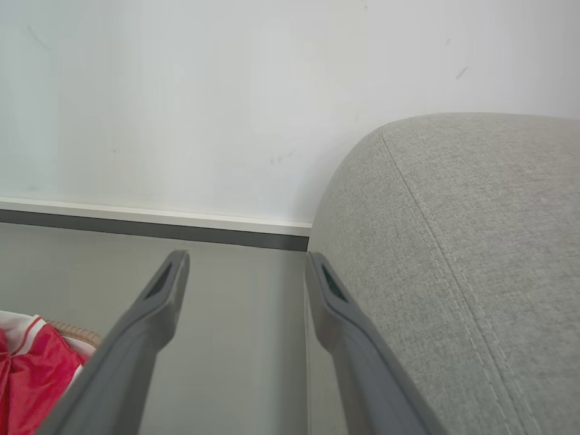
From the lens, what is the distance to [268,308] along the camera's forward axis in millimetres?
505

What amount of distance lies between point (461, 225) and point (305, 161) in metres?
0.342

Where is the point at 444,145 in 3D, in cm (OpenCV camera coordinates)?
(11.7, -5.4, 24.4)

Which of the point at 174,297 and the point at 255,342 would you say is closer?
the point at 174,297

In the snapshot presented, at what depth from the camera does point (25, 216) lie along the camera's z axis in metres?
0.557

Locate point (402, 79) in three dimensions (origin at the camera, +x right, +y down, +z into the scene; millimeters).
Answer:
(149, -184, 426)

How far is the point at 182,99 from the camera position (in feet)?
1.421

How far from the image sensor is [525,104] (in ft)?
1.466

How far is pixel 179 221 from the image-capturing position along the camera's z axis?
1.831 ft

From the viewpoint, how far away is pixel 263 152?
48.8cm

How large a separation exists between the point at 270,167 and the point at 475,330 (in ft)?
1.344

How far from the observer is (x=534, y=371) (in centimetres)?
11.5

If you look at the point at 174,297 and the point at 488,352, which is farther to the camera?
the point at 488,352

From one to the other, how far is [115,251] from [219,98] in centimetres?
36.5

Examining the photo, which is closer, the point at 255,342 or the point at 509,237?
the point at 509,237

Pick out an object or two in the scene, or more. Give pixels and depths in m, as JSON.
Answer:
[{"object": "seat", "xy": [499, 242], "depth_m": 0.163}, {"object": "dark baseboard", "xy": [107, 224], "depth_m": 0.574}]

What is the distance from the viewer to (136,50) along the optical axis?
1.285 ft

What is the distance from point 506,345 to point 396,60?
1.269ft
